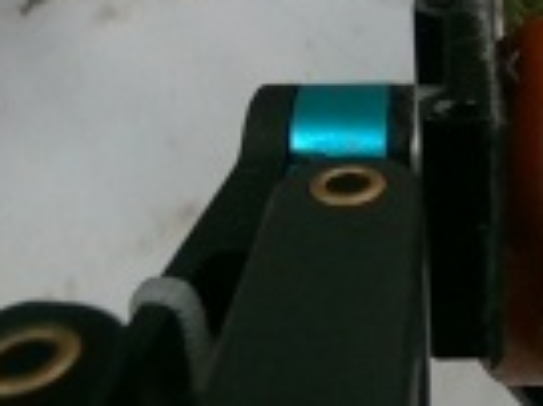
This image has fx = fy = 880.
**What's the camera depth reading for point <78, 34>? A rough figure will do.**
16 inches.

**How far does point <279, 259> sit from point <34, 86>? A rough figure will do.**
13 inches.

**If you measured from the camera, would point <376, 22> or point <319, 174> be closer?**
Point <319, 174>.

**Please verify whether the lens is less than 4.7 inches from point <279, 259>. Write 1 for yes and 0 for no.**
1

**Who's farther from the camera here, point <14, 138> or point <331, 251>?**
Point <14, 138>.

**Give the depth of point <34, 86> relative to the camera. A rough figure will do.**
15 inches.

